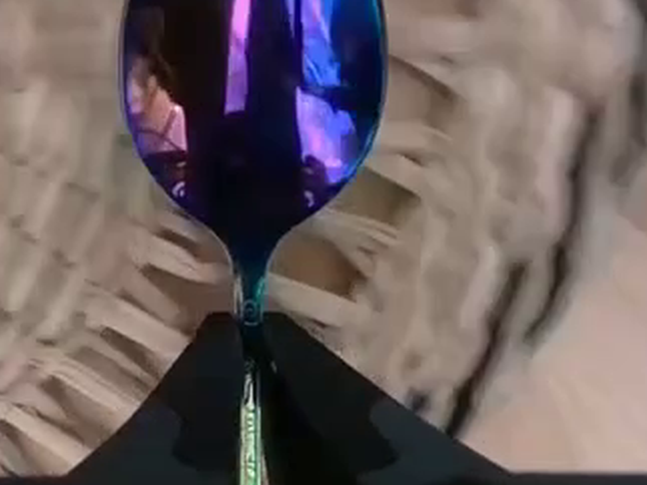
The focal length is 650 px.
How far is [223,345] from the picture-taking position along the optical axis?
0.296 ft

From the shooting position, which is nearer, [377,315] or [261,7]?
[261,7]

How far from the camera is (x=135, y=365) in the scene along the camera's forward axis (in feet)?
0.35

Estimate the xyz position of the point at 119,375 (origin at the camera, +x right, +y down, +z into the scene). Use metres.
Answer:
(-0.035, 0.023, 0.108)

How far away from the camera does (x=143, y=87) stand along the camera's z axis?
0.09m

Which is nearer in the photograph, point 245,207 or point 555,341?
point 245,207

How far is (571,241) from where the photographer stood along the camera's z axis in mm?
112

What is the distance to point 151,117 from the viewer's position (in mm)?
86

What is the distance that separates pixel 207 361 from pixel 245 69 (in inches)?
1.51

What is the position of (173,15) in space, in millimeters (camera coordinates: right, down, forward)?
(-20, -30, 82)

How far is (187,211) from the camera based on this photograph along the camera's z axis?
0.296 ft

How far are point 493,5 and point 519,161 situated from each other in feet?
0.08

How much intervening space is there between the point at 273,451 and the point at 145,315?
1.24 inches

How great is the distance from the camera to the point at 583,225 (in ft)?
0.36

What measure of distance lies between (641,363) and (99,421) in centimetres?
9.4

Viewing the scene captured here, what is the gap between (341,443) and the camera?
66 mm

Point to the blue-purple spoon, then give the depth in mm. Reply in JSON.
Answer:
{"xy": [255, 53], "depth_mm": 84}
